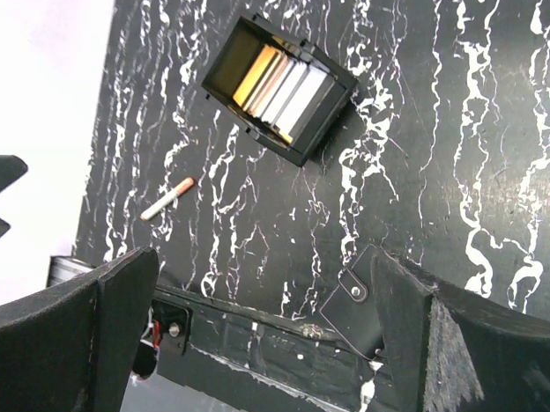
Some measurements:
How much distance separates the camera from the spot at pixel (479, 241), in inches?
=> Looks like 14.5 in.
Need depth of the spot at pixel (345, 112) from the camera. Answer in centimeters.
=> Around 46.9 cm.
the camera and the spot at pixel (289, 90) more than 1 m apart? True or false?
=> False.
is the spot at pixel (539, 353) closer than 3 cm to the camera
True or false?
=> False.
